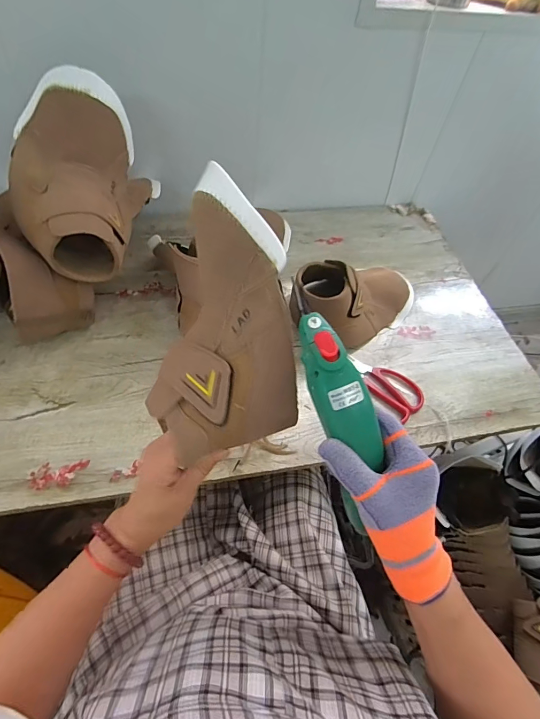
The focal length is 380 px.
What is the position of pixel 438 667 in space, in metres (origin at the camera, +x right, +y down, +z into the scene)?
(0.135, 0.247, 0.303)

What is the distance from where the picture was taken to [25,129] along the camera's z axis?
531 mm

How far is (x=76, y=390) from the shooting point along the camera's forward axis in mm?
586

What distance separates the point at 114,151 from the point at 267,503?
1.947ft

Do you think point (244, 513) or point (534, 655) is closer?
point (244, 513)

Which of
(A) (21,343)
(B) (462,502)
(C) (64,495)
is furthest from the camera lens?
(B) (462,502)

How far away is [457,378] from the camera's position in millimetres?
672

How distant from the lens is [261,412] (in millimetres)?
323

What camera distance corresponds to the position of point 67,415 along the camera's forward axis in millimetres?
560

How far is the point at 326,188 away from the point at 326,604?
32.96 inches

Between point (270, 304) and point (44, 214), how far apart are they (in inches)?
16.00

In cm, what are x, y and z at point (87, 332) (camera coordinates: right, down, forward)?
(-31.2, -4.6, 64.9)

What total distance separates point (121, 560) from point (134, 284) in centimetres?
52.1

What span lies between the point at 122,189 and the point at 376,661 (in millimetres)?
686

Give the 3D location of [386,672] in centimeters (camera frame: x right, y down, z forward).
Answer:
(9.3, 25.0, 30.2)

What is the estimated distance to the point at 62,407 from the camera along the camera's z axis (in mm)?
567

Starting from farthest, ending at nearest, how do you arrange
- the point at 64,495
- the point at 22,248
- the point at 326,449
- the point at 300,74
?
the point at 300,74
the point at 22,248
the point at 64,495
the point at 326,449

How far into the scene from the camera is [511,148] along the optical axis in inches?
40.75

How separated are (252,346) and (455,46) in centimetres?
77.5

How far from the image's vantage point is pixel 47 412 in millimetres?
560

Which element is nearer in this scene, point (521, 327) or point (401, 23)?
point (401, 23)

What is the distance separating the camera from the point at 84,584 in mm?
334

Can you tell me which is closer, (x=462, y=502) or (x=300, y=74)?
(x=300, y=74)
